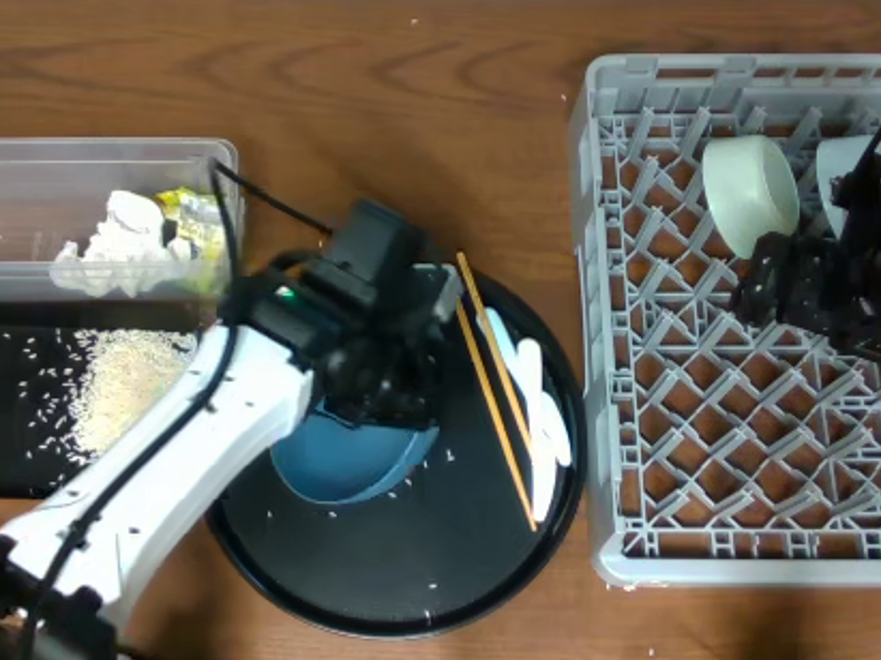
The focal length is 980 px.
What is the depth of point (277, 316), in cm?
55.4
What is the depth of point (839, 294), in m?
0.652
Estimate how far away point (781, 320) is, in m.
0.676
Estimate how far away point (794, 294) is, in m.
0.676
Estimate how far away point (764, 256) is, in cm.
69.9
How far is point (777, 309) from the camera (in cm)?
68.2
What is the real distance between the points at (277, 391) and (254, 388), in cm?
1.3
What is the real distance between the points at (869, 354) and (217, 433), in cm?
46.1
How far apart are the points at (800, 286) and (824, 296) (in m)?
0.017
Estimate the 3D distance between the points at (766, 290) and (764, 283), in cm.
0.5
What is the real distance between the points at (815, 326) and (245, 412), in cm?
40.5
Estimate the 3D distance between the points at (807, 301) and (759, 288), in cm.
3.4
